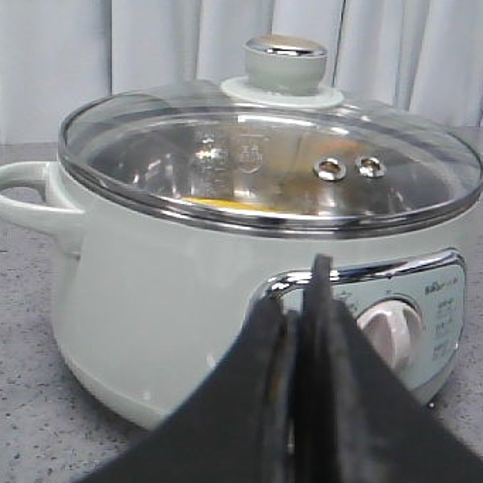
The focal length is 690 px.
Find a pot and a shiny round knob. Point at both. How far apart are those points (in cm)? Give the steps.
Pot: at (176, 196), depth ≈ 30.5 cm
Shiny round knob: at (390, 323), depth ≈ 30.6 cm
Offset across the image ≈ 11.0 cm
Depth offset = 30.6 - 30.5 = 0.1 cm
Total distance = √(offset across the image² + depth offset²) = √(11.0² + 0.1²) = 11.0 cm
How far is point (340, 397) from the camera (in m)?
0.088
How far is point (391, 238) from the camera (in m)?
0.310
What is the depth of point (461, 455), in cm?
7.2
